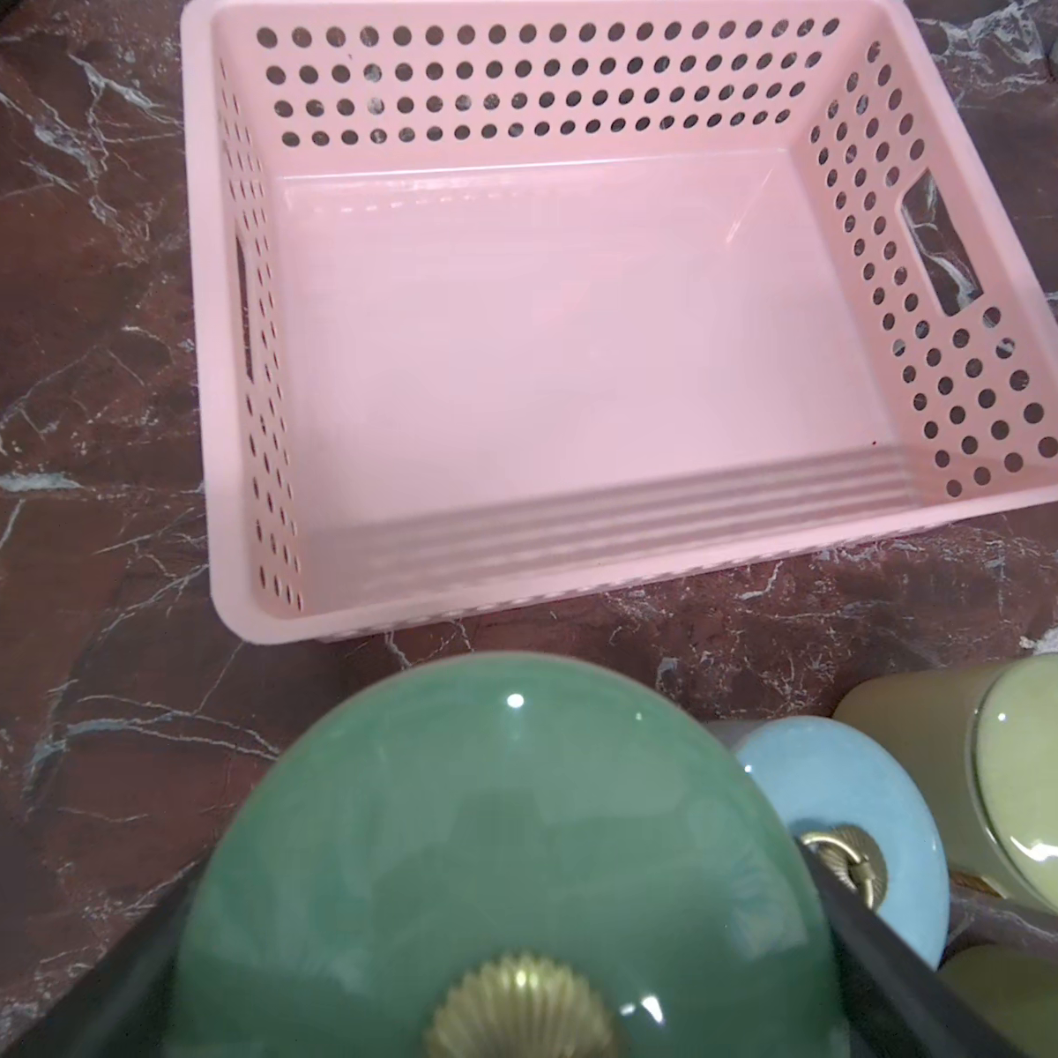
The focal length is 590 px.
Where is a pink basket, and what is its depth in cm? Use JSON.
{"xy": [602, 321], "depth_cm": 31.9}
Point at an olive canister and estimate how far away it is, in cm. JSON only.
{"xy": [1048, 762], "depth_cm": 18.8}
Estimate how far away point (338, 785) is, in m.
0.068
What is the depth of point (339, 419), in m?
0.285
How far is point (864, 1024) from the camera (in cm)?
6.6
